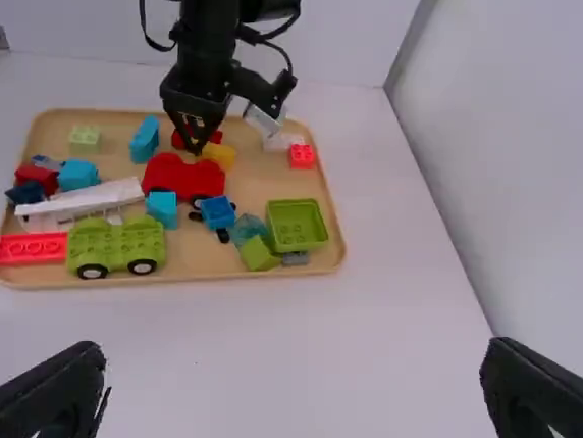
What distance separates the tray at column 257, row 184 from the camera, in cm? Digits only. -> 53.9
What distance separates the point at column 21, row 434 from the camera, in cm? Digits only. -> 6.9
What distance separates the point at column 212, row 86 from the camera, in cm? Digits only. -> 41.2
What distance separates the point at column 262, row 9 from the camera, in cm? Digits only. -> 37.7
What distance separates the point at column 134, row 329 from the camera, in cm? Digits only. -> 39.3
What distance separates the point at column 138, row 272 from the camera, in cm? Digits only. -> 41.7
